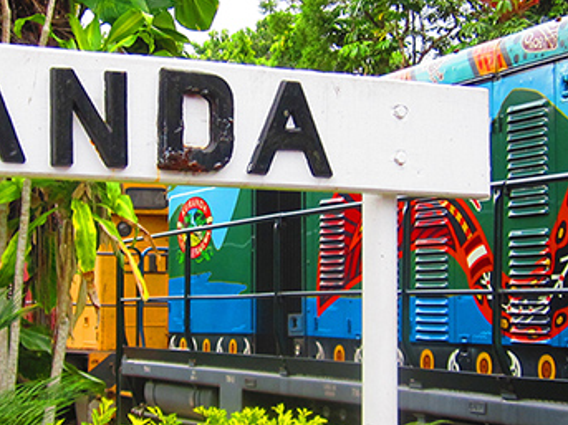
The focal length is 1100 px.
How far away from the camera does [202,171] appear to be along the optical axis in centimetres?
188

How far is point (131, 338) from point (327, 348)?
3.87 metres

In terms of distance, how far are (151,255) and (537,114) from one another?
487cm

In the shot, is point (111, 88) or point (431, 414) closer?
point (111, 88)

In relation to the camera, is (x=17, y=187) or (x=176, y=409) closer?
(x=17, y=187)

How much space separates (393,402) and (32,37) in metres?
2.27

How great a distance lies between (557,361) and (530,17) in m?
10.8

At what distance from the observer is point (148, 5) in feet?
13.5

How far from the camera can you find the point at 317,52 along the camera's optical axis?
16914mm

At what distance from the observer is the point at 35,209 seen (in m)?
3.60

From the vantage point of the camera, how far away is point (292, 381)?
5948 mm

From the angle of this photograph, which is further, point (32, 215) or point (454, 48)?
point (454, 48)

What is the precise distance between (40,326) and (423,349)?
8.62 feet

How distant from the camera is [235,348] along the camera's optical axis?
7.57 meters

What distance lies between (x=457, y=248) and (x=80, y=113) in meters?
4.11

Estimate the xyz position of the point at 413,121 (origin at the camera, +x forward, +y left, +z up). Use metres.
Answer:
(2.08, -0.24, 0.17)

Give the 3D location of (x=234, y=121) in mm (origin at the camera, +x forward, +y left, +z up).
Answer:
(1908, 87, 158)

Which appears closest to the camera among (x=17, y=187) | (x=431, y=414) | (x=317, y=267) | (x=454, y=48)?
(x=17, y=187)

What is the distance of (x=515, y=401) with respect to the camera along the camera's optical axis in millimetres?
4678

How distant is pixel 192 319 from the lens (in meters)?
8.15

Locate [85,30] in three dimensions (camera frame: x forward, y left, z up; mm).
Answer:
(3405, 624, 574)

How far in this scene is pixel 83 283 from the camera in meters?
3.53

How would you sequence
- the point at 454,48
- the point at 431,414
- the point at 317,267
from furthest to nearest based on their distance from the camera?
the point at 454,48 > the point at 317,267 > the point at 431,414
